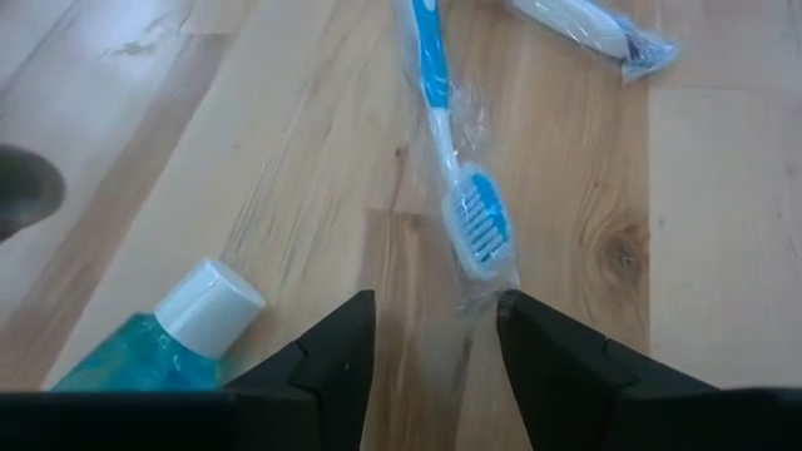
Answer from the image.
How far should the end effector advance along its axis to be level with the blue toothbrush @ column 480, row 226? In cm, please. 0.7
Distance and direction, both horizontal and vertical, from the gripper's aim to the blue toothbrush @ column 480, row 226? In cm, please. Positive means left and up. (-1.1, 1.9)
Before grasping the small teal bottle @ column 149, row 345, should you move the gripper right? Write 1 for yes and 0 for no. 0
wrist cam: the small teal bottle @ column 149, row 345 above or below the jaws' center line, how far
In cm, please. Use signs: + is up. -0.9
